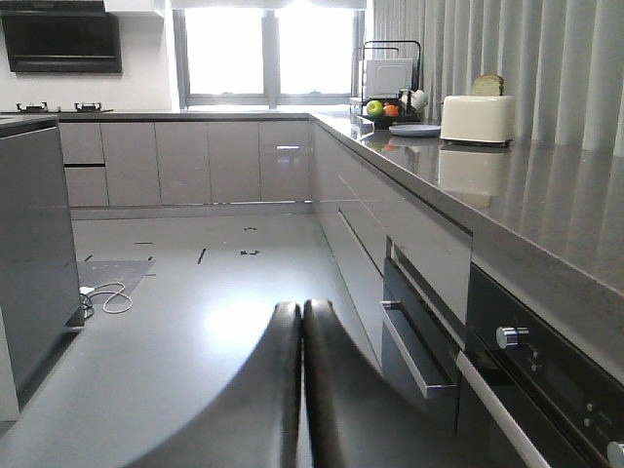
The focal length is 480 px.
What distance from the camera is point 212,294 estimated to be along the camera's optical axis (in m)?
2.484

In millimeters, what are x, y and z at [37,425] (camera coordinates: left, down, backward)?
(820, 664, -1515)

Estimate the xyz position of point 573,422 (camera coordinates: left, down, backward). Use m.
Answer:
(-0.318, 0.245, -0.567)

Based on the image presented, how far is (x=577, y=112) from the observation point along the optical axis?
5.100ft

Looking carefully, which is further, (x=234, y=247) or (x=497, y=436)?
(x=234, y=247)

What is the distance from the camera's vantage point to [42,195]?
1.795 meters

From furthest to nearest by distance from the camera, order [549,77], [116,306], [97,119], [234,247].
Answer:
[97,119] > [234,247] > [116,306] > [549,77]

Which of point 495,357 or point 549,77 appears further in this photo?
point 549,77

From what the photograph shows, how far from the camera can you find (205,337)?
204.0cm

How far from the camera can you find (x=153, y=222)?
385.2 centimetres

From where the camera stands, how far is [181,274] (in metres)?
2.756

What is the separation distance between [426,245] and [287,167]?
2.950 m

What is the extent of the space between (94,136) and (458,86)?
2.756 metres

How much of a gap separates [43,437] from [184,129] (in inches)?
107.06

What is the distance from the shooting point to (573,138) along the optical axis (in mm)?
1577

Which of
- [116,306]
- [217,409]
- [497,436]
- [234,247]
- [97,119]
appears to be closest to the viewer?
[217,409]

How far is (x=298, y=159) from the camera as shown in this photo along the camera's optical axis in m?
3.957

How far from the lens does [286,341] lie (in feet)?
0.309

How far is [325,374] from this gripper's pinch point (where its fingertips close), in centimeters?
3.8

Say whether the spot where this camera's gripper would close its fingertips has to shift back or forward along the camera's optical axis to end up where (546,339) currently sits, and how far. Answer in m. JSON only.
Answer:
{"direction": "forward", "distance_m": 0.500}

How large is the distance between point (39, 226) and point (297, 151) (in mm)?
2417

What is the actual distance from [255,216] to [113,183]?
1.167 meters

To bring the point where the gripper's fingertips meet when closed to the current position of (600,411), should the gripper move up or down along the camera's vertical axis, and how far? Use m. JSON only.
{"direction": "down", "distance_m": 0.184}

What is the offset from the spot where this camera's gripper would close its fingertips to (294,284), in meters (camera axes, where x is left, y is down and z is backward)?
(0.033, 0.357, -2.478)

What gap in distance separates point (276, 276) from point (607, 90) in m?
1.815

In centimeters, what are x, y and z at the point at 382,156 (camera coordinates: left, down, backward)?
(-24.2, -16.6, -142.9)

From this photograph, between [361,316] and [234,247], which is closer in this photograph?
[361,316]
